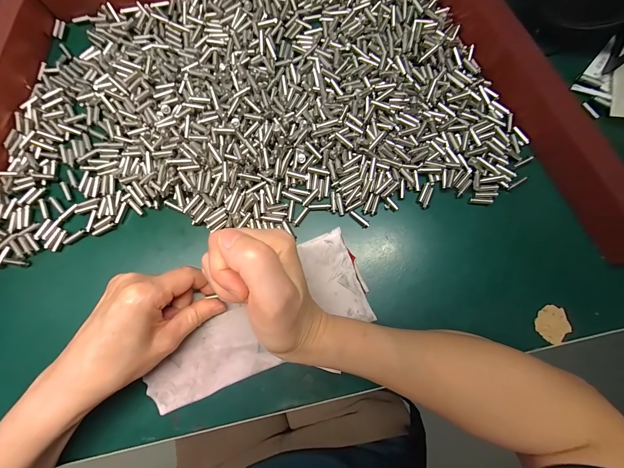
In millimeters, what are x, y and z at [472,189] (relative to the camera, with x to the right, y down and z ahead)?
(151, -42, 253)

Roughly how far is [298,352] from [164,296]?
10.3 cm

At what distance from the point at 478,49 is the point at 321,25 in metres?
0.165

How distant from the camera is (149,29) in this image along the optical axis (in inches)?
11.68

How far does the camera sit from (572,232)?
24.6 cm

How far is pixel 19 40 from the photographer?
271mm

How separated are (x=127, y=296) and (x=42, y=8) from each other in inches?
13.45

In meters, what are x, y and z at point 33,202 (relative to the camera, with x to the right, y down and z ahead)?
(-0.267, -0.030, 0.259)

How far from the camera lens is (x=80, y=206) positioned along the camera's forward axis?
0.256 m

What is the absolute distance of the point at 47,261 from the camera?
253 millimetres

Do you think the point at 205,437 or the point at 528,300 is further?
the point at 205,437

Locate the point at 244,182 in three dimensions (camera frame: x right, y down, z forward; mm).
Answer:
(-63, -48, 250)

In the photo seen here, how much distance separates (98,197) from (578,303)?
45.7cm

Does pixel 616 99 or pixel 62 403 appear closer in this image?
pixel 62 403

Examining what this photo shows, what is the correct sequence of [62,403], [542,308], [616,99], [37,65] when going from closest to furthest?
[62,403] < [542,308] < [616,99] < [37,65]

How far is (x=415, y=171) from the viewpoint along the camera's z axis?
0.258 m

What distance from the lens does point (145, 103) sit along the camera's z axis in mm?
269

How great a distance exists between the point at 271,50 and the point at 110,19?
0.601 feet

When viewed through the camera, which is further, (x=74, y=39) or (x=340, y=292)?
(x=74, y=39)

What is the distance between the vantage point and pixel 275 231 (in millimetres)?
162

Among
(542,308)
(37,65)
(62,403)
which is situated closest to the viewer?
(62,403)

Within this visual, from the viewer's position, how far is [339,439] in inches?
14.56

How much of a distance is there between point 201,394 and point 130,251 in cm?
14.7
